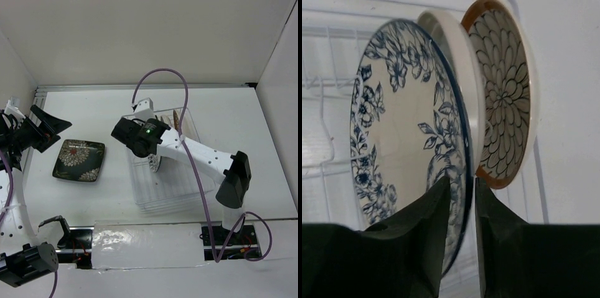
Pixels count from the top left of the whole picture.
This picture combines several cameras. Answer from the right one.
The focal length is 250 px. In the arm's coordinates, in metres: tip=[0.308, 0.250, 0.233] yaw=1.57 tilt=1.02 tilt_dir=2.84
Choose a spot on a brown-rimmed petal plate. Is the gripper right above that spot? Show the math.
Brown-rimmed petal plate: pixel (507, 95)
Spot straight below the gripper: (461, 182)
Offset right in the picture ~ 0.095 m
Offset up in the picture ~ 0.092 m
Picture right, in the arm's axes = (cos(yaw), sin(yaw)) = (cos(1.57), sin(1.57)) = (0.001, 1.000)
Picture up, in the arm's axes = (-sin(yaw), cos(yaw)) = (-1.000, 0.001)
Move = offset right * picture right + offset up * picture up = 0.095 * (0.001, 1.000) + 0.092 * (-1.000, 0.001) = (-0.092, 0.095) m
Target = tip + move = (0.308, 0.250) + (-0.092, 0.095) = (0.216, 0.345) m
Length of the move = sqrt((-0.092)**2 + 0.095**2) = 0.132 m
Lined up (within 0.02 m)? 0.132 >= 0.02, so no
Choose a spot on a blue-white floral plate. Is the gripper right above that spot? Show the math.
Blue-white floral plate: pixel (403, 127)
Spot straight below the gripper: (461, 182)
Offset right in the picture ~ -0.021 m
Offset up in the picture ~ 0.045 m
Picture right, in the arm's axes = (cos(yaw), sin(yaw)) = (cos(1.57), sin(1.57)) = (0.001, 1.000)
Picture up, in the arm's axes = (-sin(yaw), cos(yaw)) = (-1.000, 0.001)
Move = offset right * picture right + offset up * picture up = -0.021 * (0.001, 1.000) + 0.045 * (-1.000, 0.001) = (-0.045, -0.021) m
Target = tip + move = (0.308, 0.250) + (-0.045, -0.021) = (0.263, 0.229) m
Length of the move = sqrt((-0.045)**2 + (-0.021)**2) = 0.050 m
Lined up (within 0.02 m)? 0.050 >= 0.02, so no
